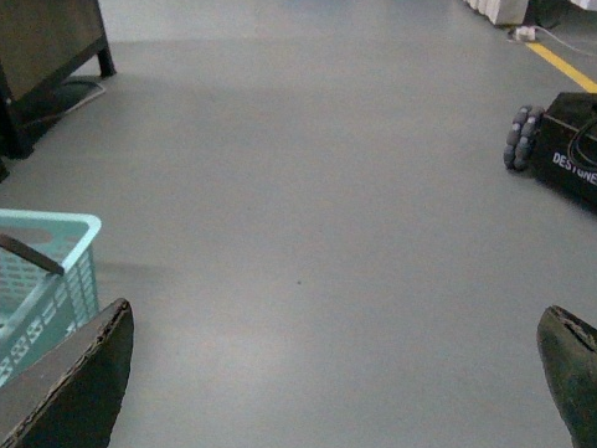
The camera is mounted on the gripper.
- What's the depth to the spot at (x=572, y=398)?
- The spot at (x=572, y=398) appears at a camera distance of 8.9 cm.
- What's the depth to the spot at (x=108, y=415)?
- The spot at (x=108, y=415) appears at a camera distance of 8.9 cm.
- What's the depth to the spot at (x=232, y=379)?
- The spot at (x=232, y=379) appears at a camera distance of 72.3 cm.
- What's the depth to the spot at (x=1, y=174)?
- The spot at (x=1, y=174) appears at a camera distance of 119.6 cm.
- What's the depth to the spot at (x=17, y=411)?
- The spot at (x=17, y=411) appears at a camera distance of 6.8 cm.
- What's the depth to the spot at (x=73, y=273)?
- The spot at (x=73, y=273) appears at a camera distance of 69.5 cm.
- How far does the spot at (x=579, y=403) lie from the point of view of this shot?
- The spot at (x=579, y=403) is at a depth of 8.7 cm.
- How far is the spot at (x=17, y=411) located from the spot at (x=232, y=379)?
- The spot at (x=17, y=411) and the spot at (x=232, y=379) sit about 68.7 cm from each other.
